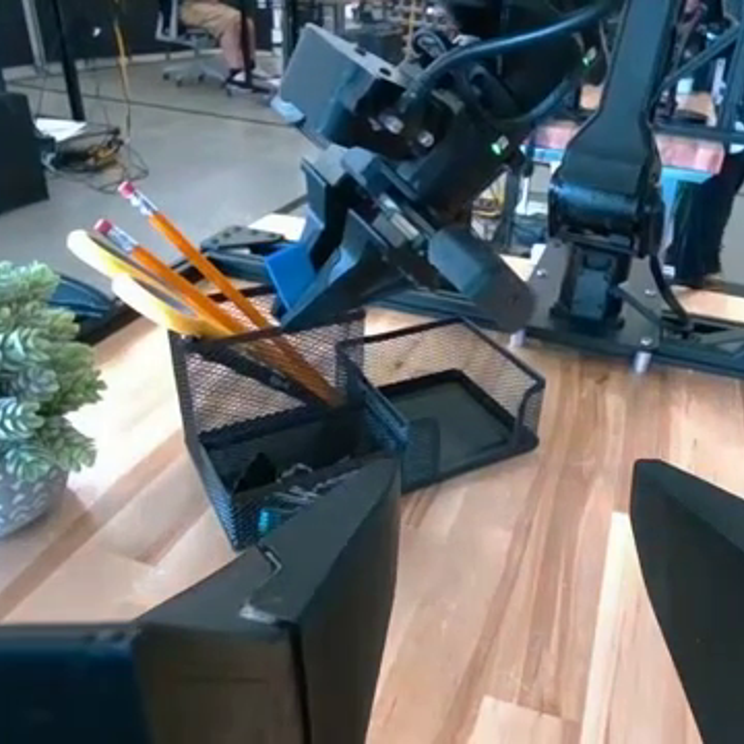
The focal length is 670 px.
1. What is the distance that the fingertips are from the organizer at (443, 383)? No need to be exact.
40 cm
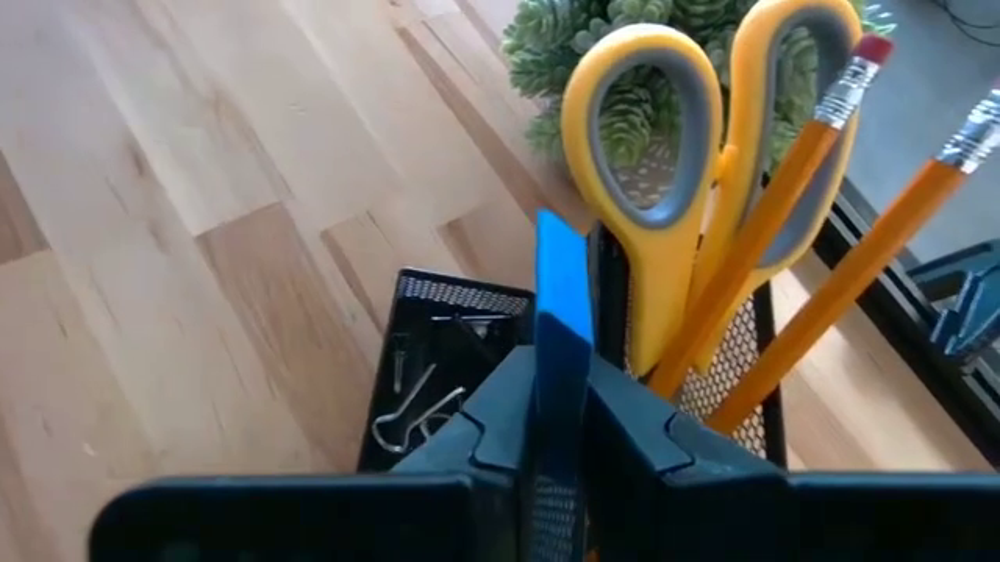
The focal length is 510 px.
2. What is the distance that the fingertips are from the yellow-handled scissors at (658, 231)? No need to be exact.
5 cm
